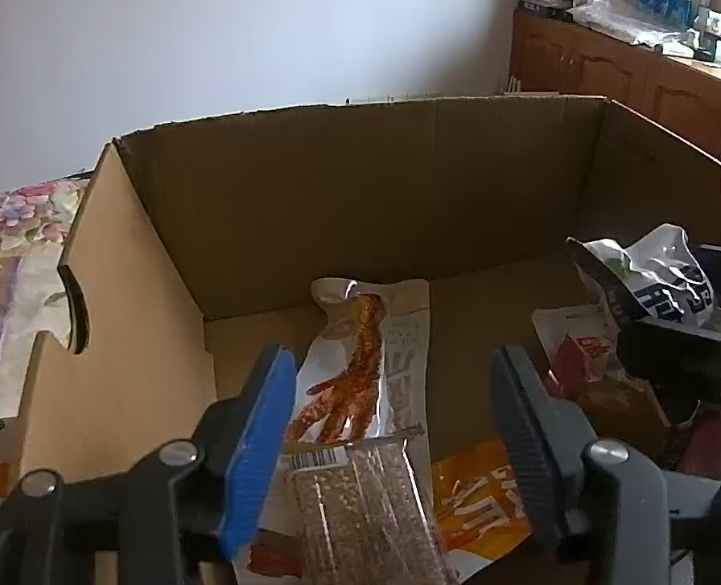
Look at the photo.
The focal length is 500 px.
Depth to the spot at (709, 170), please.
211 mm
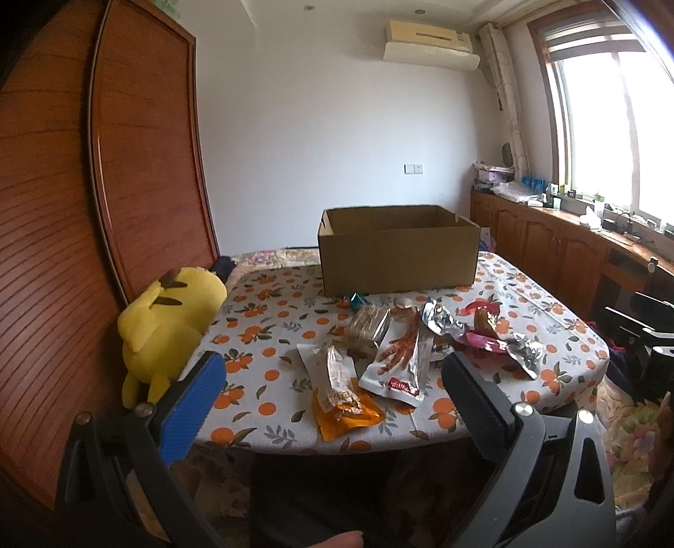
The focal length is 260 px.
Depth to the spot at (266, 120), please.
1807 mm
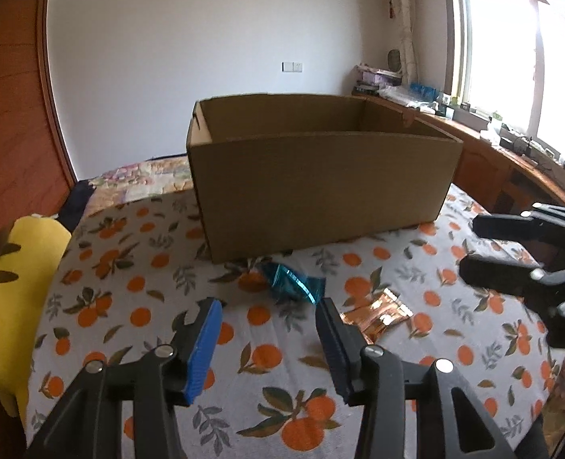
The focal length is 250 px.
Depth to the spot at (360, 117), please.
410 mm
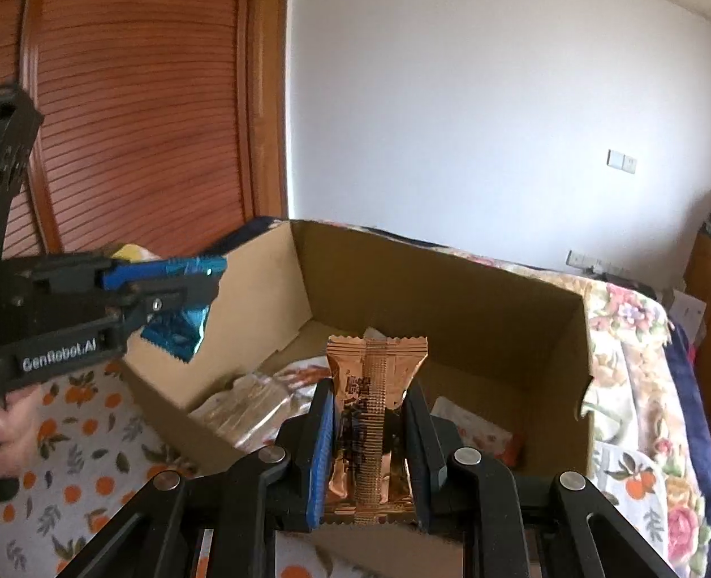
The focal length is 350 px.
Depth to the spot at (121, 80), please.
577 mm
